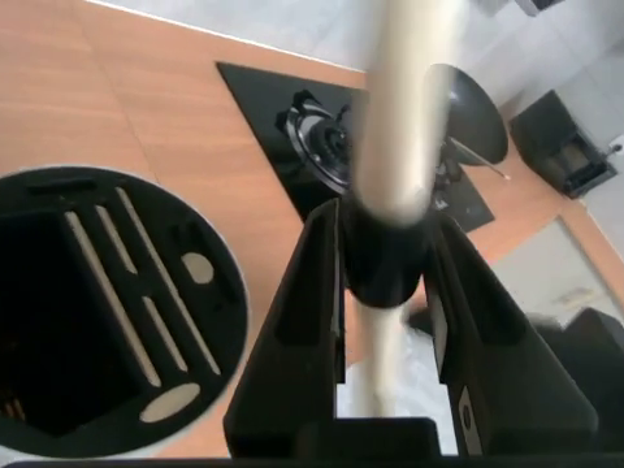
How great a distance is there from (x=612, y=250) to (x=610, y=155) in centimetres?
40.5

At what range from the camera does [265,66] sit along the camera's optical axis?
0.74 metres

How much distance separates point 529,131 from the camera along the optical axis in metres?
1.56

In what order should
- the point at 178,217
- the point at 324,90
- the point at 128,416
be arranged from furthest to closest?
the point at 324,90 > the point at 178,217 > the point at 128,416

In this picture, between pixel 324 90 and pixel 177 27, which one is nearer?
pixel 177 27

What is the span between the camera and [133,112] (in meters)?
0.51

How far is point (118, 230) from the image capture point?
0.748 ft

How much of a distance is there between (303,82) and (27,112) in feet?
1.54

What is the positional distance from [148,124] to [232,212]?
5.52 inches

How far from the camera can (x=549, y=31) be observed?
49.47 inches

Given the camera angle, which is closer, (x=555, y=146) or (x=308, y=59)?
(x=308, y=59)

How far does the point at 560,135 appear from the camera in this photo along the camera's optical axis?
1.50m

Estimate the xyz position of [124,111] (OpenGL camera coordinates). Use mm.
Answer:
(-213, 140, -506)

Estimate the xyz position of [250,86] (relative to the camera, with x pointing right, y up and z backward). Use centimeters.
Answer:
(-9.5, 23.2, -68.1)

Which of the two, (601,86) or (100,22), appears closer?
(100,22)

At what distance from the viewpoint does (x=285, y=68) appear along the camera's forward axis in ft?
2.54

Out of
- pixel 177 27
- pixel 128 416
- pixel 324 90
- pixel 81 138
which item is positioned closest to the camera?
pixel 128 416

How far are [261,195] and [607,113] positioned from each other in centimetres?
172.2

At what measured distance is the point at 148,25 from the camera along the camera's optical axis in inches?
23.56

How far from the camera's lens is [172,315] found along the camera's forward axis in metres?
0.22

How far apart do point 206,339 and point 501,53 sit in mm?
1335

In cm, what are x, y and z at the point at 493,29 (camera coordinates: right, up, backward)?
(49.1, 55.4, -110.8)

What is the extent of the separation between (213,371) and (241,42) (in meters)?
0.65
